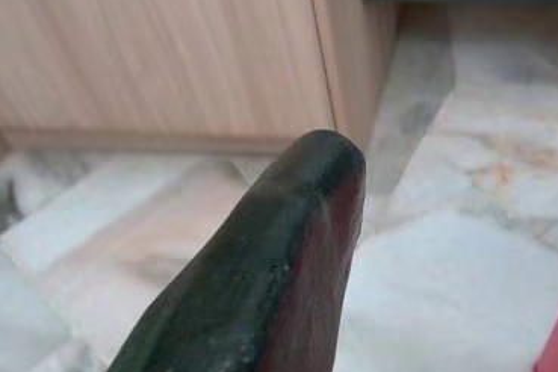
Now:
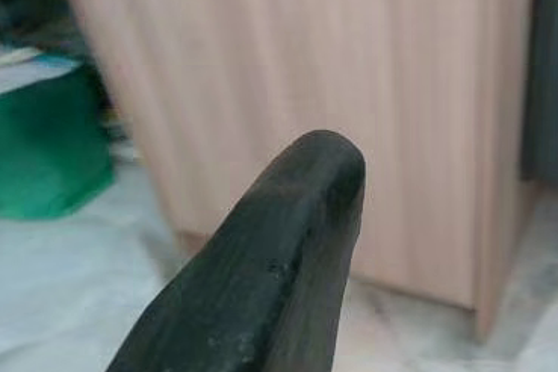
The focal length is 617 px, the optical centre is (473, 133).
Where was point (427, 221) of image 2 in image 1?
[261, 43]
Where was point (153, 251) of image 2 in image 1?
out of view
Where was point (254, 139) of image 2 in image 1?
out of view
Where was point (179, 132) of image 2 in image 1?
out of view
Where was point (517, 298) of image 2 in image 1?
[386, 137]
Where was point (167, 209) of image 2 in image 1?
out of view
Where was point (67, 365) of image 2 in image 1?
out of view
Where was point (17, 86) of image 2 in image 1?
out of view
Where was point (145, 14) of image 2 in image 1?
out of view
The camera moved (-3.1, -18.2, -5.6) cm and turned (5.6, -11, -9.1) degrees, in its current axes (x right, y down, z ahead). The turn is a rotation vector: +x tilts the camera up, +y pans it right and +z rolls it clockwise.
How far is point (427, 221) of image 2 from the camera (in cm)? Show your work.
Same point in image 1: (261, 43)
Lens distortion: small
Without the rotation = (261, 43) rotated by (-5.6, 11, 9.1) degrees = (399, 85)
Disparity in y = 85 - 221 = -136 px
Pixels from centre = 85 - 133 = -48 px
Depth = (focal length × move down - pixels from centre × move ahead) / disparity = (617 × (-18.2) - (-48) × (-5.6)) / (-136) = (-11229.4 - 268.8) / (-136) = -11498.2 / (-136) = 84.5 cm
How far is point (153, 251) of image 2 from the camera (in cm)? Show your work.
Same point in image 1: out of view, so can't triangulate
Estimated depth ≈ 108.9 cm
